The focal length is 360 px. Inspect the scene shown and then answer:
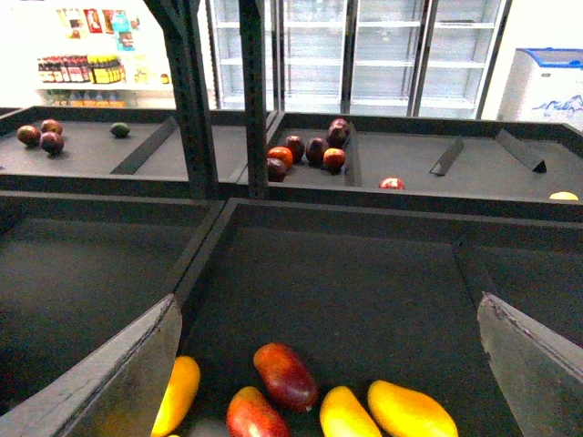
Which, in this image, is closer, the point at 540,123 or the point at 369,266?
the point at 369,266

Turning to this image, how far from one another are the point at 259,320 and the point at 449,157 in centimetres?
93.6

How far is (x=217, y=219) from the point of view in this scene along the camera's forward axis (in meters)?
0.846

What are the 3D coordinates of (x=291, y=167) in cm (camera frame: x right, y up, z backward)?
(0.0, 18.9, -122.7)

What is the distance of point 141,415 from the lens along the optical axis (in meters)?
0.079

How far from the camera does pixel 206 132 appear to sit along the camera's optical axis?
87.2cm

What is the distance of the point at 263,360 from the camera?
0.525m

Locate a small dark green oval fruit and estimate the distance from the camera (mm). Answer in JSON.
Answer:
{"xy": [119, 130], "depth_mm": 1486}

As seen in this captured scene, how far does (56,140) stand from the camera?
4.358ft

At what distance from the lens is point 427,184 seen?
1091 mm

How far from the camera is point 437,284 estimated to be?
72.6 centimetres

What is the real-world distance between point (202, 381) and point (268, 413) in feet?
0.416

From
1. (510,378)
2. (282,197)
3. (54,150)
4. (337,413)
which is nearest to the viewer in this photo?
(510,378)

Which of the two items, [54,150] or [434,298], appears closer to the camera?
[434,298]

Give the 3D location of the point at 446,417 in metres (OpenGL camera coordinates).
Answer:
(0.197, -0.248, -0.457)

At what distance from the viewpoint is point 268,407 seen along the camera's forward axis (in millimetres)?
470

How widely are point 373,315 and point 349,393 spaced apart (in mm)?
190

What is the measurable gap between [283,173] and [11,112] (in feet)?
4.715
